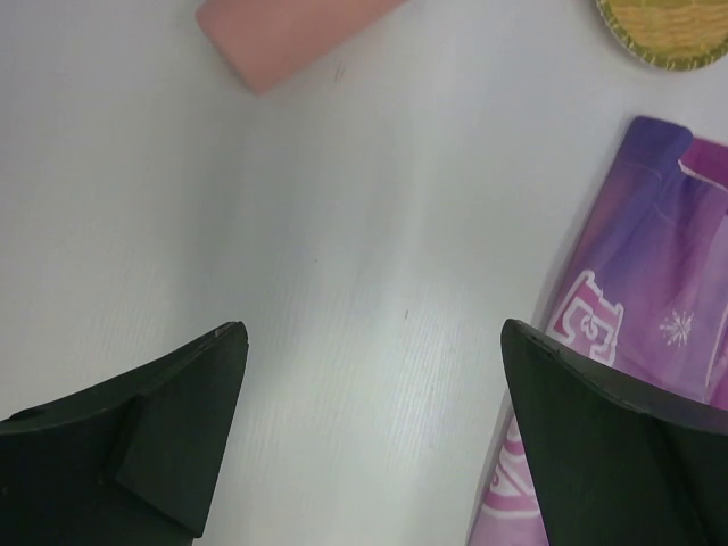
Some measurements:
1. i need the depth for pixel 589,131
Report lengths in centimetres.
39.1
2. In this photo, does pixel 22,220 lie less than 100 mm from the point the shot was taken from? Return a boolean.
False
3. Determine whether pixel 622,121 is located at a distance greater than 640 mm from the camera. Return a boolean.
False
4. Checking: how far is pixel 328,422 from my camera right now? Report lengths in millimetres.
352
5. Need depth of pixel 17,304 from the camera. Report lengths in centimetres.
30.4
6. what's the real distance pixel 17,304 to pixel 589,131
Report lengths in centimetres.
47.2
